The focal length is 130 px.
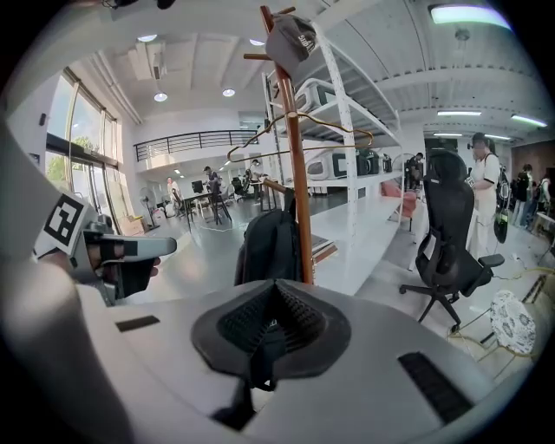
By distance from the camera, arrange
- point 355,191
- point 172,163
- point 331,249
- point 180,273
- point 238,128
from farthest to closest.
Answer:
point 238,128 → point 172,163 → point 180,273 → point 355,191 → point 331,249

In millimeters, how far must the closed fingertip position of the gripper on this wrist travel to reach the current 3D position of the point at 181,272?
1743

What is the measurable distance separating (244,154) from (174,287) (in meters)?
6.528

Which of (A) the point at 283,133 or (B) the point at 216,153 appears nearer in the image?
(A) the point at 283,133

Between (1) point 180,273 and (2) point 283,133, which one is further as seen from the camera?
(1) point 180,273

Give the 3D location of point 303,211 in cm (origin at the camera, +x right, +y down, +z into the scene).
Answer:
(6.8, -1.7, 32.2)

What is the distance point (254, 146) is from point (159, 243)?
7.352 meters

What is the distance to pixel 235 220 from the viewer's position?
2.948m

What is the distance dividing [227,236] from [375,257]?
85.72 inches

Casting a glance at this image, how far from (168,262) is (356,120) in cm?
260.0

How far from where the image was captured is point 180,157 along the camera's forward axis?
188.31 inches

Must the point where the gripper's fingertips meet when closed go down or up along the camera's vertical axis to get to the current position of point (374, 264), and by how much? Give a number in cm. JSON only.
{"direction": "down", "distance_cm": 42.6}

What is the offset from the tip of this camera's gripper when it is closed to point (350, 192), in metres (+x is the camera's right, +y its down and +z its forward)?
(0.363, -0.176, 0.466)

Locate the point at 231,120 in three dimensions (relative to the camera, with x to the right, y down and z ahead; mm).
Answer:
(-2242, -4823, 5381)

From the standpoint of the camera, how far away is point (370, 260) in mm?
1178

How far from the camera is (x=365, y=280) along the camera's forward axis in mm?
1111

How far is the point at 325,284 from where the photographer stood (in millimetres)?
1012

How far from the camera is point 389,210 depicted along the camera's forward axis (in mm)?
1290

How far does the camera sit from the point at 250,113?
5712mm

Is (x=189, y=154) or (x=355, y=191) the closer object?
(x=355, y=191)

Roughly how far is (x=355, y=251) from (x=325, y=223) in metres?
0.420

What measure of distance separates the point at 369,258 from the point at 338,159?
111.9 cm

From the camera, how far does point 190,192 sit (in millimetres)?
4884

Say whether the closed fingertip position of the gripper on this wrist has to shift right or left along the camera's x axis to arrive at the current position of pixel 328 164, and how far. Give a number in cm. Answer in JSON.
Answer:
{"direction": "right", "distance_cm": 31.5}

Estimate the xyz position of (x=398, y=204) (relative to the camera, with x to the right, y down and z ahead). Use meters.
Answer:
(1.766, -0.196, 1.483)

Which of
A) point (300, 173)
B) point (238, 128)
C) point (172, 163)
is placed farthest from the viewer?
point (238, 128)

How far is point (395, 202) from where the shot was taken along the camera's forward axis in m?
1.567
